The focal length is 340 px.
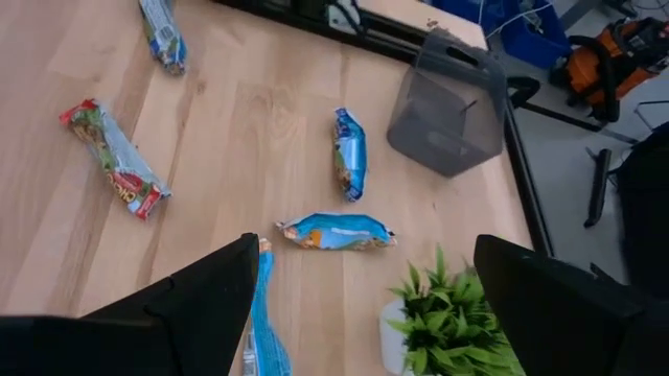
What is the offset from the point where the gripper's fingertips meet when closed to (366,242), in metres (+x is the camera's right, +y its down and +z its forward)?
(0.023, 0.040, 0.271)

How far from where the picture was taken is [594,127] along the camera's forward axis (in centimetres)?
244.7

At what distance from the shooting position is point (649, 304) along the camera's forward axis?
0.063 m

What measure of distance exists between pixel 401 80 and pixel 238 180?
12.60 inches

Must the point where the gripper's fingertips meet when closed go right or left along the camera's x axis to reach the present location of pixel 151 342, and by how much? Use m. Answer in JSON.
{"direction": "left", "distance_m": 0.040}

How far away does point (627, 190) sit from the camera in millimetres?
2131

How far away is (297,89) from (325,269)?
244mm

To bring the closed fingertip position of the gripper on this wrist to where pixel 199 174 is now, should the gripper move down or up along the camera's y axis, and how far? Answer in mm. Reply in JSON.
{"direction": "up", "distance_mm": 35}

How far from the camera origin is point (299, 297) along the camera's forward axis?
0.343 metres

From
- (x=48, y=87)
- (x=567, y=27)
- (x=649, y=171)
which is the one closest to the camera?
(x=48, y=87)

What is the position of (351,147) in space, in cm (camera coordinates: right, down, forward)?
(1.9, -5.2, 41.4)

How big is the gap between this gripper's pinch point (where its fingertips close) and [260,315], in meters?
0.222

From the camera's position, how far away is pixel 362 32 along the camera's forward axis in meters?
0.530

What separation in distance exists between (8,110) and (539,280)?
1.438 ft

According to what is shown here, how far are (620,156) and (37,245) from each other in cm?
313.0

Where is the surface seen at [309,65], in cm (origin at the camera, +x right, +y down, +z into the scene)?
(-3.7, -17.9, 48.6)

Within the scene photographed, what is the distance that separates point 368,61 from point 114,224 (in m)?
0.415

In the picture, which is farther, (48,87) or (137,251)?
(48,87)

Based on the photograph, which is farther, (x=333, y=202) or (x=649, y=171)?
(x=649, y=171)

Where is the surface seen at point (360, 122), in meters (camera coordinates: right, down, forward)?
(0.033, -0.094, 0.473)

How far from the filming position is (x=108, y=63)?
373 mm

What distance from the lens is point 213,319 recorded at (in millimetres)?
75

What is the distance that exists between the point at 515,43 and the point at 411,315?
2.642m

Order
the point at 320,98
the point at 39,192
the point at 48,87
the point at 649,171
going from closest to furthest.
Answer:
1. the point at 39,192
2. the point at 48,87
3. the point at 320,98
4. the point at 649,171

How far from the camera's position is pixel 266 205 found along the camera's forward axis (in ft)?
1.220

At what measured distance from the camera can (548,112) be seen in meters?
2.288

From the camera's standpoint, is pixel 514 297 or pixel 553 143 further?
pixel 553 143
